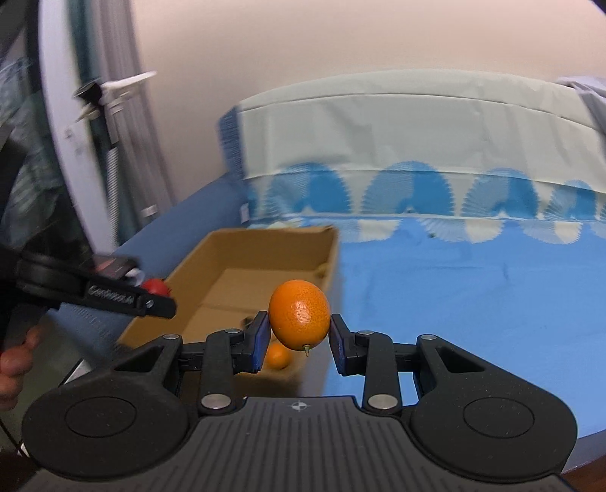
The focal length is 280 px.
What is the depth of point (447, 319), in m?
0.445
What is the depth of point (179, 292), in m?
0.492
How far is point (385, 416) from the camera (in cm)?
5.4
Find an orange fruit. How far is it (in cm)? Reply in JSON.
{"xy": [299, 310], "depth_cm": 13.1}
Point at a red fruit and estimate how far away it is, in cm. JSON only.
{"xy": [158, 286], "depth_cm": 22.1}
